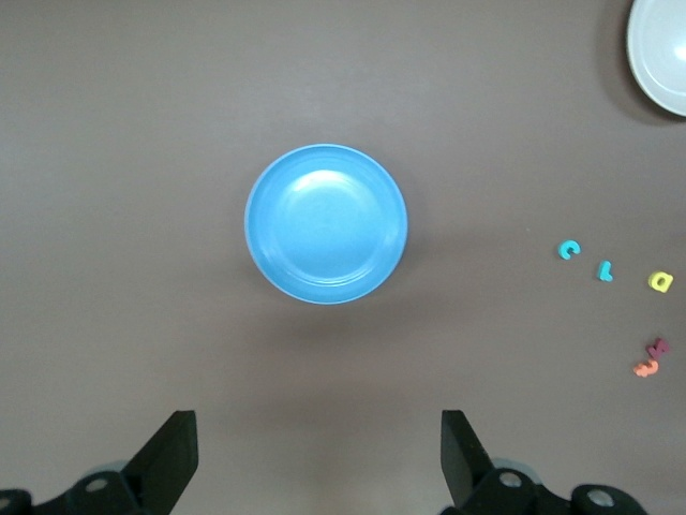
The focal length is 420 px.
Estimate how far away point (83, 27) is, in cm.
48.0
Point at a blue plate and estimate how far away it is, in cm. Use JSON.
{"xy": [325, 209], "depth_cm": 52.2}
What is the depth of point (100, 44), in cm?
48.4
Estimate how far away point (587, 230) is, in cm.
53.7
